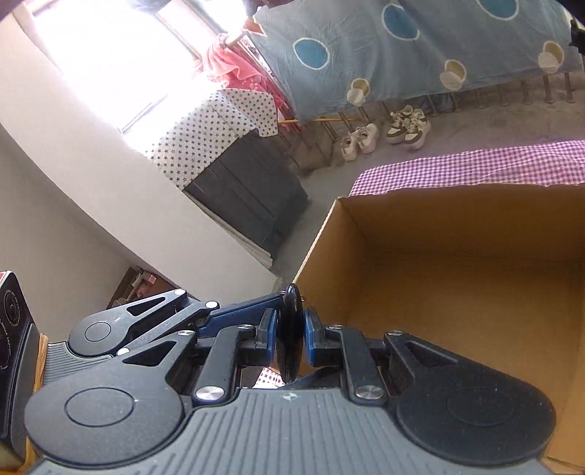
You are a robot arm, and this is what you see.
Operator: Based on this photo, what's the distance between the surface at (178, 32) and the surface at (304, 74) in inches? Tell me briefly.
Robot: About 42.6 inches apart.
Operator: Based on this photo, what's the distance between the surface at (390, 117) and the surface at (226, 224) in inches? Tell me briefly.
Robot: About 42.1 inches apart.
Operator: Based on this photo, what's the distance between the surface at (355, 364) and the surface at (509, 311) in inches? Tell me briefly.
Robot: About 9.8 inches apart.
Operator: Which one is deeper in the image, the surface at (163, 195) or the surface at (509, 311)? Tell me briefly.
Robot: The surface at (163, 195) is more distant.
